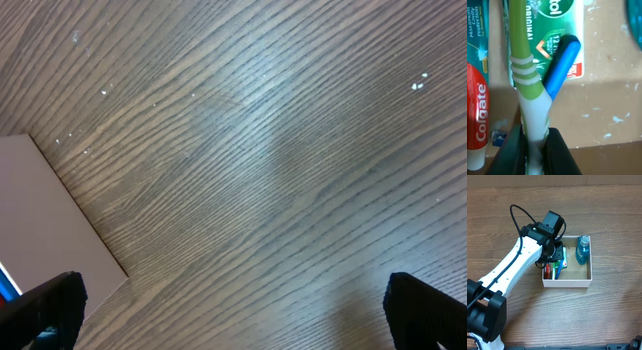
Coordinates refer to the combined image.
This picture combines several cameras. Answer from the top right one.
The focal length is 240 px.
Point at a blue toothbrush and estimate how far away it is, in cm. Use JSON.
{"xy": [559, 65], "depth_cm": 15.9}
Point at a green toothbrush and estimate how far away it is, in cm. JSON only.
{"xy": [521, 46], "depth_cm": 7.9}
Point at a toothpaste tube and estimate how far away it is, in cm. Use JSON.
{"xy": [473, 97], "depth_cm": 17.1}
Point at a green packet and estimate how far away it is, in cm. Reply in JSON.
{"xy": [554, 17], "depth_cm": 15.8}
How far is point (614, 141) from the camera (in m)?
0.233
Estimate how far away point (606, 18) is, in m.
0.196
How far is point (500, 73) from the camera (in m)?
0.192
